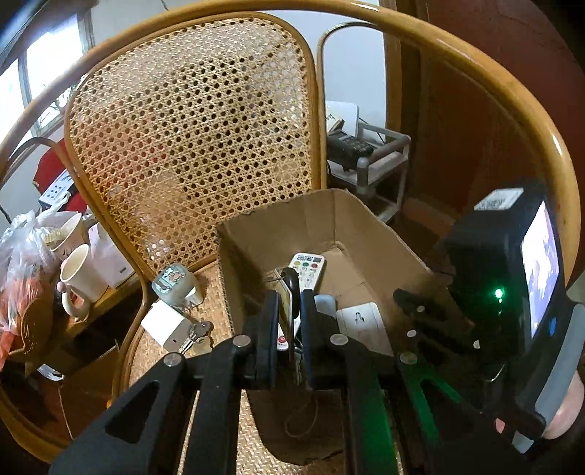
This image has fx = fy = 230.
| depth of point (x=310, y=406) | 17.0 cm |
| measured depth of point (x=416, y=213) | 99.4 cm |
| range to point (x=419, y=91) | 67.3 cm |
| more remote of point (x=398, y=319) and point (x=356, y=166) | point (x=356, y=166) |
| point (x=166, y=89) distance to camera | 21.7 cm |
| distance camera to point (x=237, y=138) | 28.0 cm |
